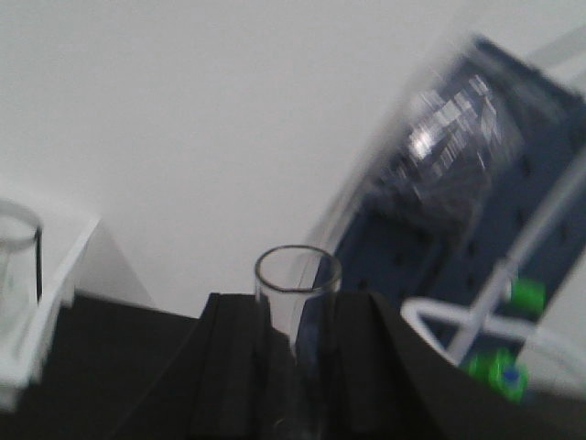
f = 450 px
From where the camera stands, is the blue equipment at 458,183 or the test tube at 295,340 closer? Reply in plain English. That's the test tube.
Let me know the depth of the spot at pixel 344,360. Answer in millimeters. Reply in plain English. 87mm, roughly.
Of the spot at pixel 72,94 and the spot at pixel 101,280, which lies nearer to the camera? Reply in plain English. Pretty sure it's the spot at pixel 72,94.
What's the distance from my viewpoint to the spot at pixel 396,328 in millimeters? Reply in plain English. It's 95mm away.
Report the depth value at the spot at pixel 397,113. Answer in millimeters. Reply in plain English. 655mm or so.
is the spot at pixel 157,259 more distant from the lens than the spot at pixel 100,28 Yes
